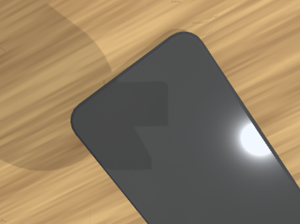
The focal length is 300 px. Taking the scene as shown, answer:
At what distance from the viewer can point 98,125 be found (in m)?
0.14

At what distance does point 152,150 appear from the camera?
0.474 feet

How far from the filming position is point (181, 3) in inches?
5.56

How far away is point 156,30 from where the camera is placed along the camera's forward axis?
14.4 cm

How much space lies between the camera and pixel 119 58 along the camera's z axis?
14.6 centimetres

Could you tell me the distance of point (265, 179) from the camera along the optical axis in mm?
146

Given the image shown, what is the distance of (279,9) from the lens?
0.461ft

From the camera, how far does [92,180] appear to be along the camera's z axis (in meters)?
0.16
